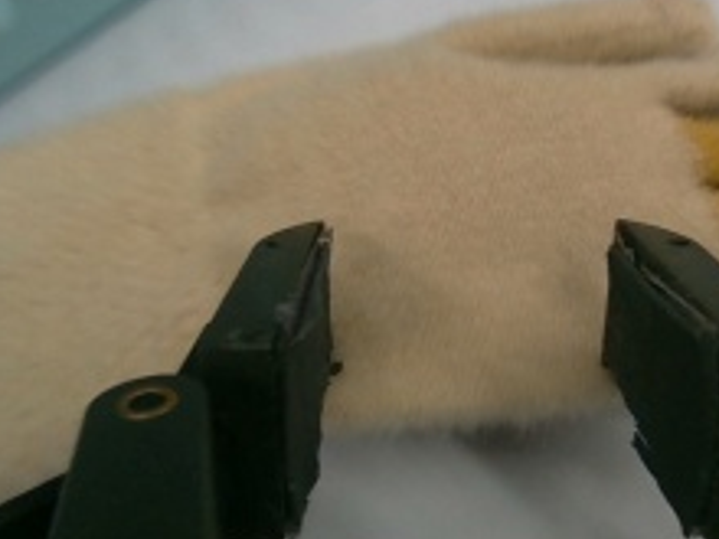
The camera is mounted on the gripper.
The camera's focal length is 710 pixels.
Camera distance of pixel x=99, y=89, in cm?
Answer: 17.8 centimetres from the camera.
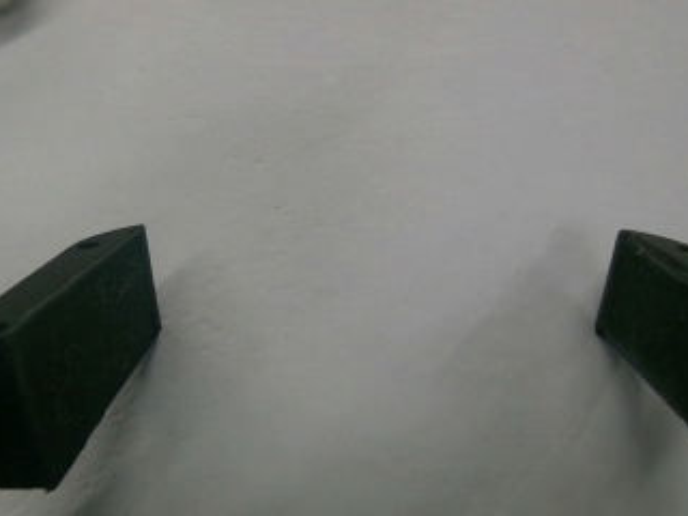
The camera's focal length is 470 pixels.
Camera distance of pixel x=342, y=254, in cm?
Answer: 10.6 centimetres from the camera.
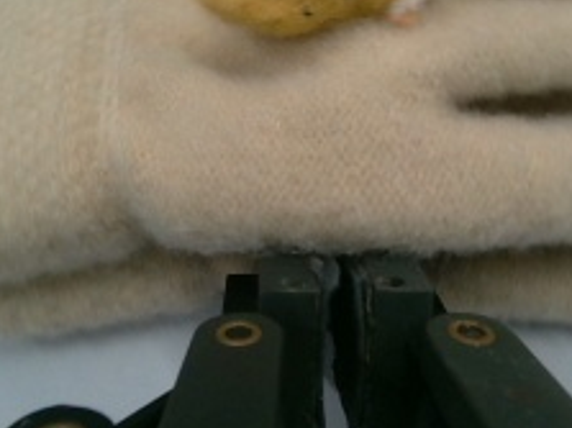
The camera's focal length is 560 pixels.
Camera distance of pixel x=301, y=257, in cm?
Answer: 8.5 centimetres from the camera.
